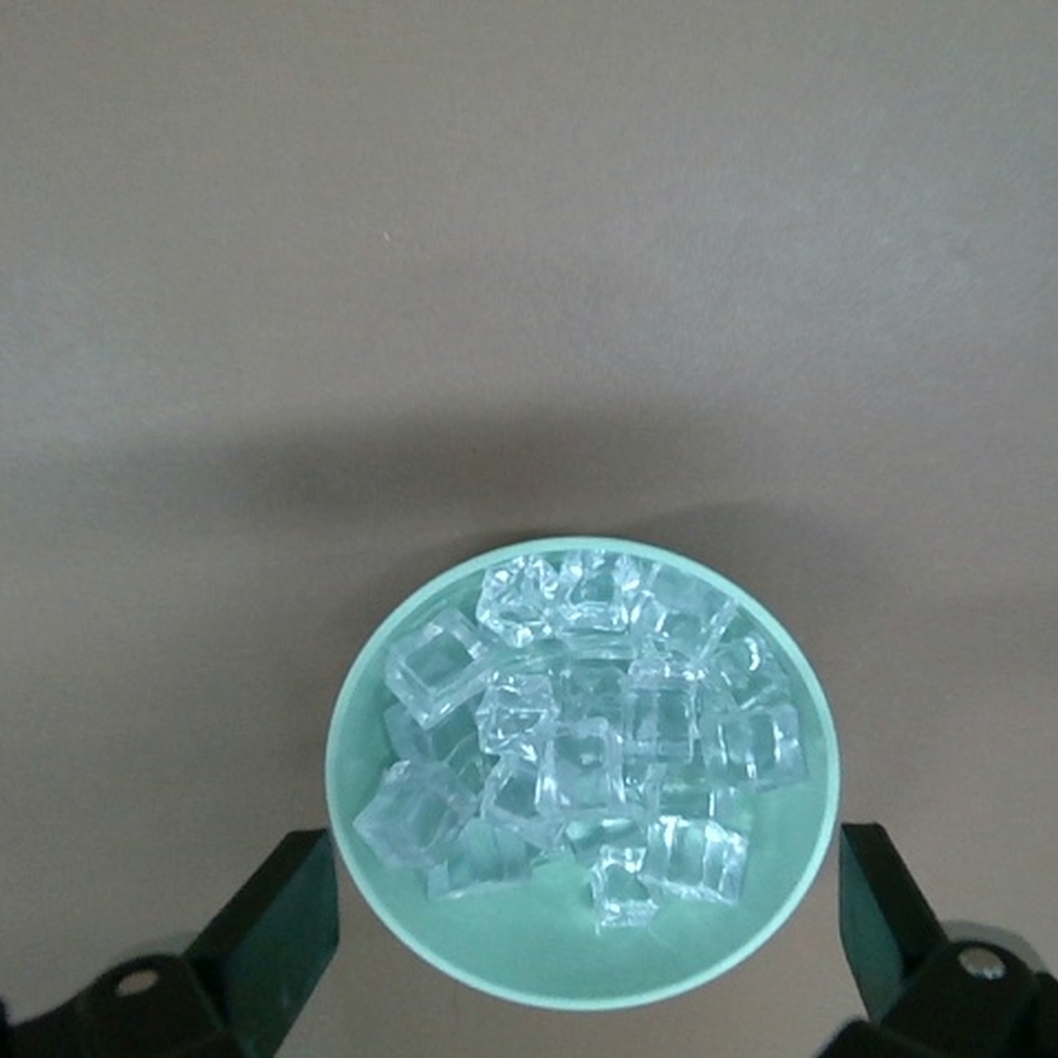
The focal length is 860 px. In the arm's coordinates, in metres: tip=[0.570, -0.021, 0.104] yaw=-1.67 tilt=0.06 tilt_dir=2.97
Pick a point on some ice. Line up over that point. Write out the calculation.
Ice: pixel (587, 739)
Spot straight below the gripper: (603, 698)
Error right in the picture ≈ -0.005 m
Error up in the picture ≈ -0.012 m
Picture right, in the arm's axes = (cos(yaw), sin(yaw)) = (cos(-1.67), sin(-1.67)) = (-0.099, -0.995)
Picture up, in the arm's axes = (-sin(yaw), cos(yaw)) = (0.995, -0.099)
Move = error right · picture right + error up · picture up = -0.005 · (-0.099, -0.995) + (-0.012) · (0.995, -0.099) = (-0.011, 0.006) m
Goal = tip + move = (0.570, -0.021) + (-0.011, 0.006) = (0.559, -0.015) m
Distance to move = √((-0.011)² + 0.006²) = 0.013 m
Already lined up (within 0.02 m)? 0.013 < 0.02, so yes
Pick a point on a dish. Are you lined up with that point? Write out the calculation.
Dish: pixel (574, 964)
Spot straight below the gripper: (603, 698)
Error right in the picture ≈ -0.009 m
Error up in the picture ≈ -0.078 m
Picture right, in the arm's axes = (cos(yaw), sin(yaw)) = (cos(-1.67), sin(-1.67)) = (-0.099, -0.995)
Picture up, in the arm's axes = (-sin(yaw), cos(yaw)) = (0.995, -0.099)
Move = error right · picture right + error up · picture up = -0.009 · (-0.099, -0.995) + (-0.078) · (0.995, -0.099) = (-0.077, 0.017) m
Goal = tip + move = (0.570, -0.021) + (-0.077, 0.017) = (0.493, -0.004) m
Distance to move = √((-0.077)² + 0.017²) = 0.079 m
Lined up (within 0.02 m)? 0.079 ≥ 0.02, so no
